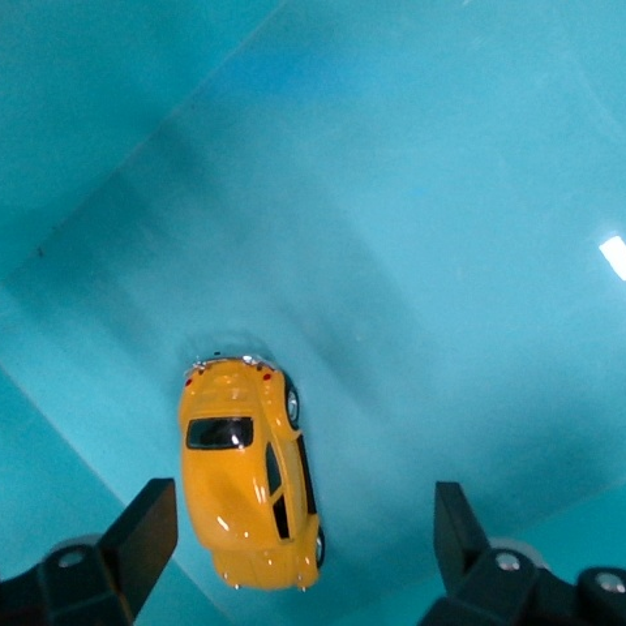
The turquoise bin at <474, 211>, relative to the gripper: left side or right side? right
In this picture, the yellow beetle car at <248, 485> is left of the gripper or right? left
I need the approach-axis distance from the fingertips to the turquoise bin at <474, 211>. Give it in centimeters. approximately 2.7 centimeters
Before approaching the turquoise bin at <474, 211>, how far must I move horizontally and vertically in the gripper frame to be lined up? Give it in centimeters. right 5.8 centimeters / up 9.4 centimeters
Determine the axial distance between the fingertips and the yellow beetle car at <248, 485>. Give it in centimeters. approximately 1.5 centimeters
